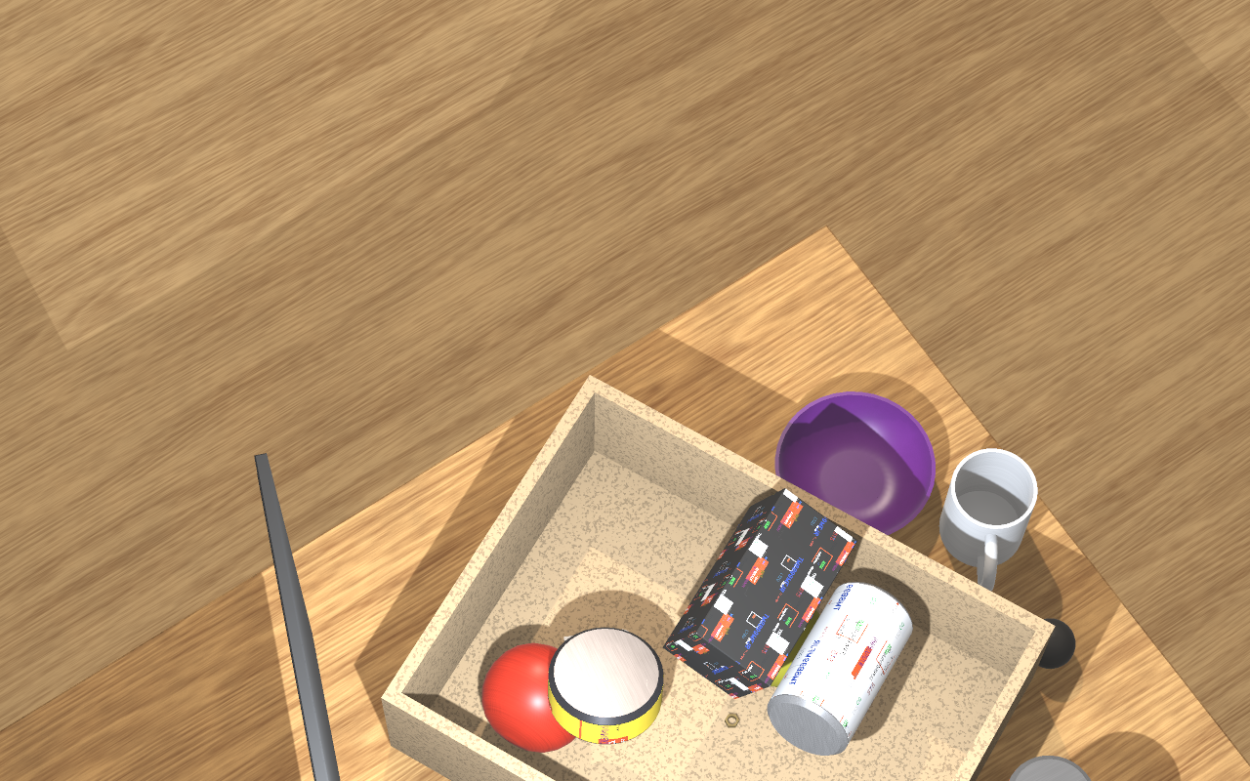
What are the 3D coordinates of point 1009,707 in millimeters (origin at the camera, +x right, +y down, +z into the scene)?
(281, 232, 2219)

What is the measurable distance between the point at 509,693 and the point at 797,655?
0.216 meters

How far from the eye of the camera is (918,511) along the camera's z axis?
7.780 feet

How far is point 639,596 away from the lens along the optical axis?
237.5 centimetres

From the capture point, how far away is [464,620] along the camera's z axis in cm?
229.3

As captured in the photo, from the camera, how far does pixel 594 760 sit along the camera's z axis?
2.320 m

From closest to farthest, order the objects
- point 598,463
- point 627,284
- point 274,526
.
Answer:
point 274,526, point 598,463, point 627,284

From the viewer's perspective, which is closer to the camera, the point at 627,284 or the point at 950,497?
the point at 950,497

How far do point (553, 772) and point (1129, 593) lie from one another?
1.194 m

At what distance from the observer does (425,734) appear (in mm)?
2238

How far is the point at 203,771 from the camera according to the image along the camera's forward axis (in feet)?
7.601

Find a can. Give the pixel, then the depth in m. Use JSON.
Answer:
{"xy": [605, 685], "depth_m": 2.219}

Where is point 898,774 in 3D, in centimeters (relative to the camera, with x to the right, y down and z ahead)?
(20.9, 29.4, 231.9)

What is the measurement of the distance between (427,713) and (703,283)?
1.344 meters

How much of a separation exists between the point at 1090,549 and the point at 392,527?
46.93 inches

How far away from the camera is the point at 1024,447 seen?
134.22 inches

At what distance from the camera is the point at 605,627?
2.364 m

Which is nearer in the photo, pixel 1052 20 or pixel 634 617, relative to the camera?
pixel 634 617
